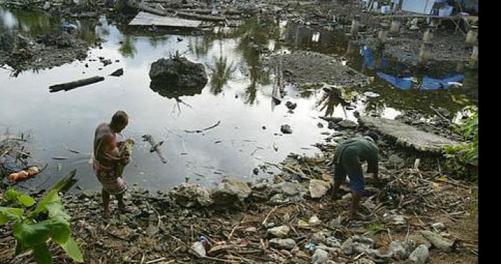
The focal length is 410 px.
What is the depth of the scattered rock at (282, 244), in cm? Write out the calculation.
Edges: (268, 243), (296, 243)
True size: about 33.1 cm
Apparent size = 296 - 268 = 28 px
Depth = focal length * true size / apparent size = 410 * 33.1 / 28 = 484.7 cm
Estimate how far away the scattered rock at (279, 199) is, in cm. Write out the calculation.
Edges: (268, 203), (288, 198)
True size: about 31.1 cm
Apparent size = sqrt((288 - 268)^2 + (203 - 198)^2) = 21 px
Depth = focal length * true size / apparent size = 410 * 31.1 / 21 = 607.2 cm
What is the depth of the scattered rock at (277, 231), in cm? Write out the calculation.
Edges: (267, 232), (290, 228)
True size: about 30.3 cm
Apparent size = sqrt((290 - 267)^2 + (232 - 228)^2) = 23 px
Depth = focal length * true size / apparent size = 410 * 30.3 / 23 = 540.1 cm
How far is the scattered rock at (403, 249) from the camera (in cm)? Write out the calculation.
Edges: (388, 248), (414, 248)
True size: about 28.9 cm
Apparent size = 414 - 388 = 26 px
Depth = focal length * true size / apparent size = 410 * 28.9 / 26 = 455.7 cm
